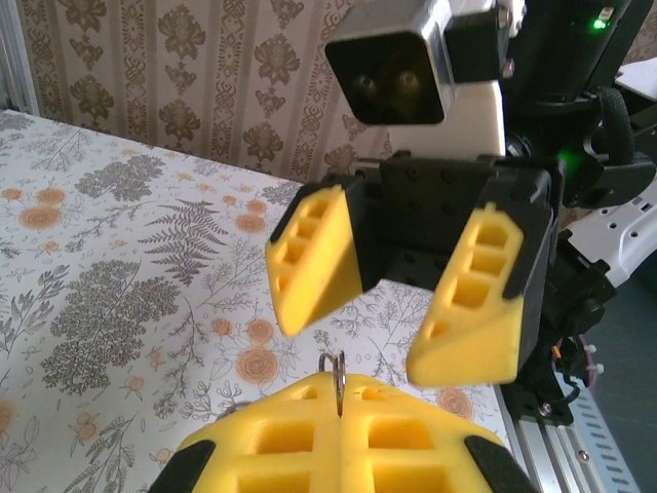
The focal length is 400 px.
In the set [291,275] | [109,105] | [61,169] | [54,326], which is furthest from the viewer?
[109,105]

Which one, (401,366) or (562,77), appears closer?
(562,77)

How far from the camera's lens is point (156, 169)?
57.6 centimetres

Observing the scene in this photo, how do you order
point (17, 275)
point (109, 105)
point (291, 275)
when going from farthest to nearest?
point (109, 105), point (17, 275), point (291, 275)

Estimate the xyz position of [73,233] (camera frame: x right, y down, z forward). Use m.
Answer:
(-0.291, -0.015, 0.446)

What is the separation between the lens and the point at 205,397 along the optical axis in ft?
1.13

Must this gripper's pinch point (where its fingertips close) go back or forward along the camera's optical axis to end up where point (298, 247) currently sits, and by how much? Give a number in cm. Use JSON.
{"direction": "forward", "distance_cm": 7.3}

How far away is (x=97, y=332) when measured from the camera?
0.36 metres

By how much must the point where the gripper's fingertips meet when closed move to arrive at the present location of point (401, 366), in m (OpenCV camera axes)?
(0.072, 0.092, 0.330)

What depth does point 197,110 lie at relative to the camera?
650mm

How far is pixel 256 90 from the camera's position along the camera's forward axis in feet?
2.05

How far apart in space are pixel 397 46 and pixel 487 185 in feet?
0.19

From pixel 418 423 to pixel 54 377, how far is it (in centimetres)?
36.0

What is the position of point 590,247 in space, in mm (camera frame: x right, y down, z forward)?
(246, 0, 376)

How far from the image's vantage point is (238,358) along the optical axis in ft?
1.25

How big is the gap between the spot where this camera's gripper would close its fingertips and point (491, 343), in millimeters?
53

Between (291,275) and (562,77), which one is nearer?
(291,275)

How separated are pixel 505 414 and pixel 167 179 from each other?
1.697ft

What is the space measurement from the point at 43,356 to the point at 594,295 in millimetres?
498

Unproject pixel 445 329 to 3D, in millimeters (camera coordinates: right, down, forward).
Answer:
(34, 25, 121)

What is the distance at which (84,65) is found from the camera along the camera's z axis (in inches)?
24.26

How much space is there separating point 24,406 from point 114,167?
34.9cm

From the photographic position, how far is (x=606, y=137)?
0.736ft

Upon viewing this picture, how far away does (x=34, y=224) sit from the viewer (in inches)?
17.36

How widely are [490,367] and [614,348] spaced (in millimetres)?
526

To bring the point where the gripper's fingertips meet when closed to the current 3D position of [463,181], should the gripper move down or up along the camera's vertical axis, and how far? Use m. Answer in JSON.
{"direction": "up", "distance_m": 0.061}

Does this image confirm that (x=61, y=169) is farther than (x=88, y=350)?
Yes
